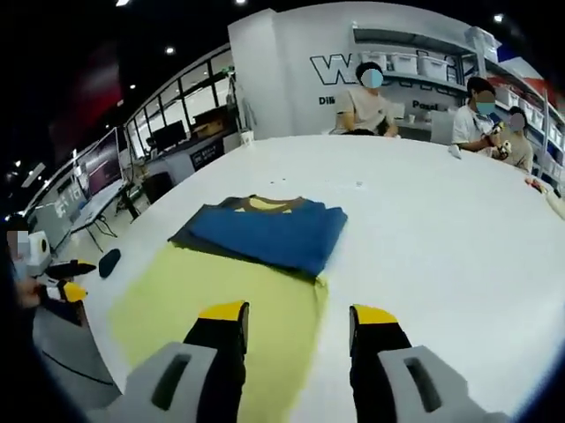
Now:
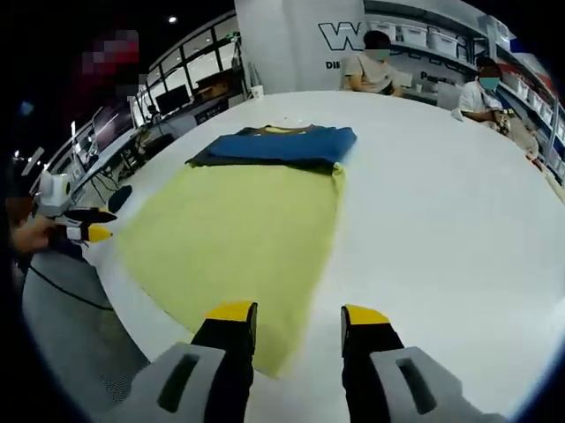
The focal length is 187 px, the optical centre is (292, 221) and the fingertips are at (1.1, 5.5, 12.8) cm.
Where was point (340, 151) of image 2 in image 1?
[326, 249]
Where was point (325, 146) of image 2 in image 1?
[309, 242]
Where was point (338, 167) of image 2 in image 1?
[321, 280]
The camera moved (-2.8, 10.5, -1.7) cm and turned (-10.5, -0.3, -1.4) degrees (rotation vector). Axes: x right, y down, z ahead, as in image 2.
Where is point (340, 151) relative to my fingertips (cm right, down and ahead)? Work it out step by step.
Match in image 1: (326, 249)
Lens distortion: too large to triangulate
Depth ≈ 27.8 cm
Right of the camera ≈ 7.6 cm
Down from the camera ≈ -11.3 cm
Offset = (right, down, depth) − fingertips = (7.6, -11.3, 27.8) − (1.1, 5.5, 12.8) = (6.5, -16.8, 15.0) cm
Between the fingers? no
